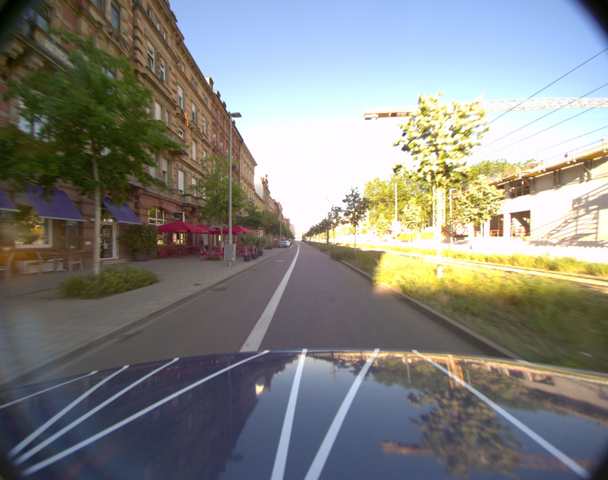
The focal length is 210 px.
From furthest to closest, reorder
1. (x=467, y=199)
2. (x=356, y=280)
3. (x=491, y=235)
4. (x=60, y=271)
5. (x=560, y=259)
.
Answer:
(x=491, y=235), (x=467, y=199), (x=560, y=259), (x=60, y=271), (x=356, y=280)

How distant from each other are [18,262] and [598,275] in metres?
24.2

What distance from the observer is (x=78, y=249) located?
1027 centimetres

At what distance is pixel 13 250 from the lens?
7.92 m

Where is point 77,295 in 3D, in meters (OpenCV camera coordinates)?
(-5.74, 1.34, 5.37)

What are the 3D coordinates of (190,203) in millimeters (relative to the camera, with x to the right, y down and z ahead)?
(-10334, -3472, 19212)

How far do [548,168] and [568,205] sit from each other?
4.74m

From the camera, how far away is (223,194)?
15141 mm

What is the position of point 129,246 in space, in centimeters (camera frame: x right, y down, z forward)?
(-1037, 23, 1261)

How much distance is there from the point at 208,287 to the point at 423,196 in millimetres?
69781

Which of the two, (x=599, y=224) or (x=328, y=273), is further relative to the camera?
(x=599, y=224)

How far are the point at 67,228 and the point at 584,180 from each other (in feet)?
143

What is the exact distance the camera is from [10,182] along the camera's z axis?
4.92 metres

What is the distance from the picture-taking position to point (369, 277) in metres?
8.31

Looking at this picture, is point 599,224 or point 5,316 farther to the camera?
point 599,224

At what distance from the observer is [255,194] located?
1944 inches

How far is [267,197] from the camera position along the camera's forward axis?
6602 cm

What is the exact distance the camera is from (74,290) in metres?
5.34

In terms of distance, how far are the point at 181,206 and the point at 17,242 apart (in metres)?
11.2

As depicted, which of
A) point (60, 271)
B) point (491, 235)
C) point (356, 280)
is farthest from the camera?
point (491, 235)

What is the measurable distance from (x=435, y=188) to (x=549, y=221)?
33825 millimetres

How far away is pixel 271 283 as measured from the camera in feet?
27.9

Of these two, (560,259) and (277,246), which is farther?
(277,246)
